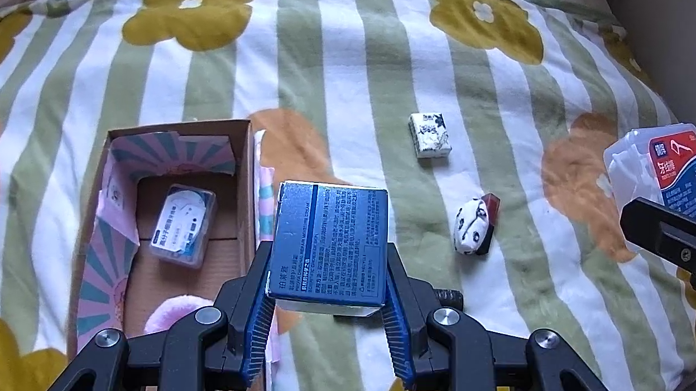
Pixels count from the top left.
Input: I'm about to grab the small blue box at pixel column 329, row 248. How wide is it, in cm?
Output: I'd estimate 3.3cm.
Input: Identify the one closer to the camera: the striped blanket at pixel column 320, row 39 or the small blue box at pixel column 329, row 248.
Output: Should be the small blue box.
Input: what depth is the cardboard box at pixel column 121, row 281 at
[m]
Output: Around 0.308m.
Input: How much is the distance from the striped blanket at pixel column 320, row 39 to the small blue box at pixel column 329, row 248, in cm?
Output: Looks like 47.3cm.
